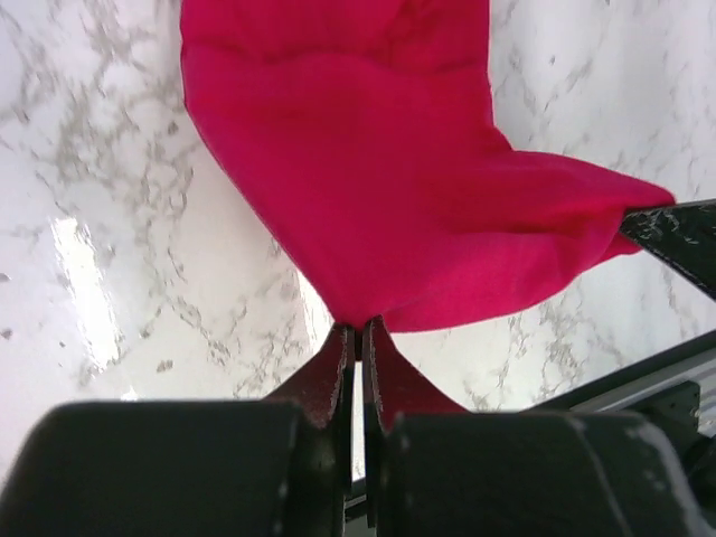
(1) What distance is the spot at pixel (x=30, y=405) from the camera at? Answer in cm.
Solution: ~25.7 centimetres
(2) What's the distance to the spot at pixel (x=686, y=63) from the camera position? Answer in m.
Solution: ~0.423 metres
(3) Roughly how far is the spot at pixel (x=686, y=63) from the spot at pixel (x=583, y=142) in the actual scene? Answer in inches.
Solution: ~6.0 inches
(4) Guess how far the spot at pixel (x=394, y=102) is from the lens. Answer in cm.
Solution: ~29.1 centimetres
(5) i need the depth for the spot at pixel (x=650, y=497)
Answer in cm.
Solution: ~2.9 centimetres
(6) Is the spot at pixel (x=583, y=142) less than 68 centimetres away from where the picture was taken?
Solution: yes
